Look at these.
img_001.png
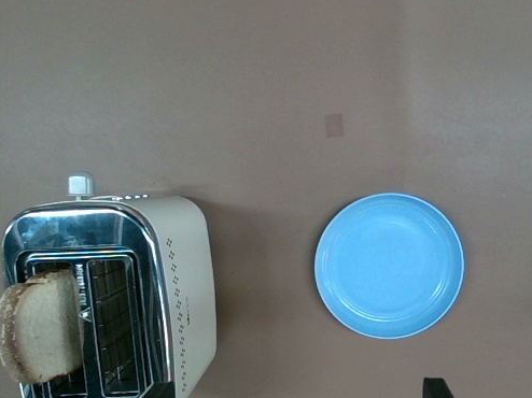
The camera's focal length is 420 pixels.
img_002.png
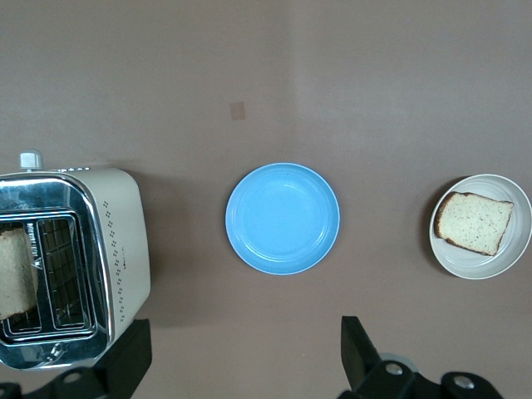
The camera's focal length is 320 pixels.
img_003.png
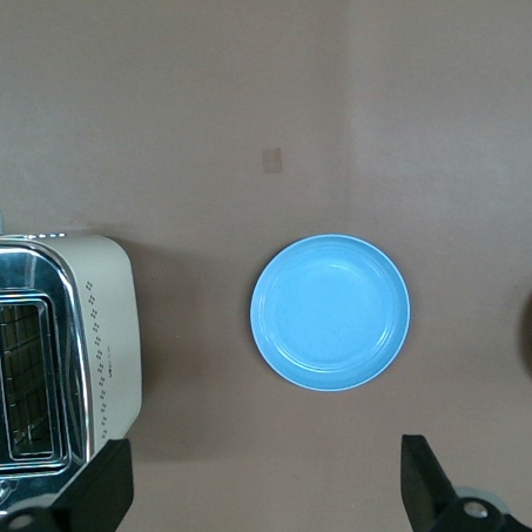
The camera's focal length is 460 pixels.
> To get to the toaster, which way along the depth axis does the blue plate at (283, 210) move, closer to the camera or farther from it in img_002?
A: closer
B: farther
A
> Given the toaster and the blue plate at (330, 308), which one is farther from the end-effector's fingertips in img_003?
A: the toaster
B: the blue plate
B
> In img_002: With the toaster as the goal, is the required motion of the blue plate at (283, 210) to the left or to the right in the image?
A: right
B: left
B
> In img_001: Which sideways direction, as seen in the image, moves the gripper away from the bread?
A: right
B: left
A
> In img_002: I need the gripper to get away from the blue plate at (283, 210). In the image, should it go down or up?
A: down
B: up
A
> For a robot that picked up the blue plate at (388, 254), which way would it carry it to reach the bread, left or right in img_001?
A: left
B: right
A
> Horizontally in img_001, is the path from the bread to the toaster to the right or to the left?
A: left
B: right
B
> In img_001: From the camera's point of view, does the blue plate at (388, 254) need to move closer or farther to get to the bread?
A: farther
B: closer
B
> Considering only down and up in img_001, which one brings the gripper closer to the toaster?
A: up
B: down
A
